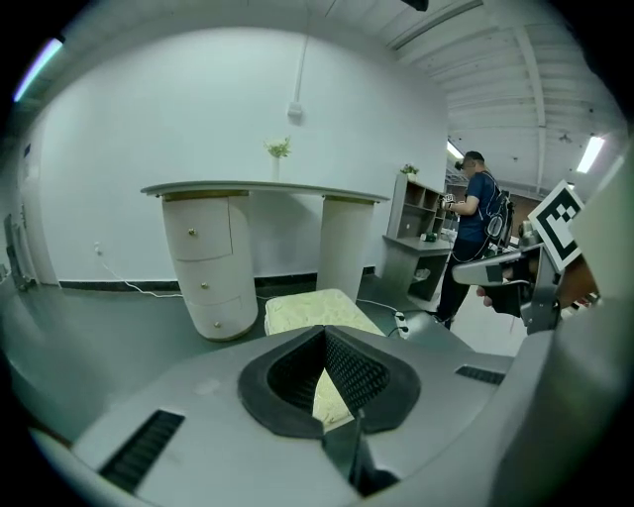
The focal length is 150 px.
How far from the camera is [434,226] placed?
5.071 ft

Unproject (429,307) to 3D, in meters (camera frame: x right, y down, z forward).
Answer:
(1.210, 0.596, 1.383)

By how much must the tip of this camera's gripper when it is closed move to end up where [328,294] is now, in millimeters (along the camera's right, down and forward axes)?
(19, 73, 340)

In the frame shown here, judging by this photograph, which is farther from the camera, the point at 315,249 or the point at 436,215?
the point at 436,215

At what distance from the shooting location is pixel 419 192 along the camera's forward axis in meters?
1.252

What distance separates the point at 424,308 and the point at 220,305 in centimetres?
180.8

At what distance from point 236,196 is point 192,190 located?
15.8cm

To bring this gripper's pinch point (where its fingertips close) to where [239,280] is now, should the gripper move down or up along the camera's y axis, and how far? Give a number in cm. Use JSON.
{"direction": "down", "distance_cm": 6.6}

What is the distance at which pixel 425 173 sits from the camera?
130.9 cm

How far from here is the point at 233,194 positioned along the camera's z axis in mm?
482

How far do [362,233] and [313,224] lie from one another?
18.65 inches

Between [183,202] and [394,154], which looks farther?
[394,154]

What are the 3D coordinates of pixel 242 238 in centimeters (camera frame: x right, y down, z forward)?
(-32.1, -6.4, 58.0)

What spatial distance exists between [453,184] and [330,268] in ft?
20.596

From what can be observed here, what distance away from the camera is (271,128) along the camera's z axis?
0.771 m

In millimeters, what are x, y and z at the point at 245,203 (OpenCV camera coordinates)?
(-306, -207, 562)

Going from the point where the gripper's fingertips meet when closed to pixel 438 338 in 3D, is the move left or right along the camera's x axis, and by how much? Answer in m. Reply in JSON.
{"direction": "right", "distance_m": 0.729}

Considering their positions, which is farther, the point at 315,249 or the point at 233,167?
the point at 315,249

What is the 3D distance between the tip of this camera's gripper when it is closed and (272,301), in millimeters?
332

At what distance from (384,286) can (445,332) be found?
2.048ft

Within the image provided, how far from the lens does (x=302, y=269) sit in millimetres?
1208

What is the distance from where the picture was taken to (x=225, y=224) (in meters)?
0.492

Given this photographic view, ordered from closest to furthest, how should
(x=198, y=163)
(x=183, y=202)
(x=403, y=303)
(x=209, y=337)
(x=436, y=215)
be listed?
(x=183, y=202), (x=209, y=337), (x=198, y=163), (x=403, y=303), (x=436, y=215)

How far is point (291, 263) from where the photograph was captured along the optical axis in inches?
45.53

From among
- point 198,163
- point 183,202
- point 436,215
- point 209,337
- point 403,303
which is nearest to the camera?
point 183,202

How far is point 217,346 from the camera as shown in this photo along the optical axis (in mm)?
590

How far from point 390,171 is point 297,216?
927 mm
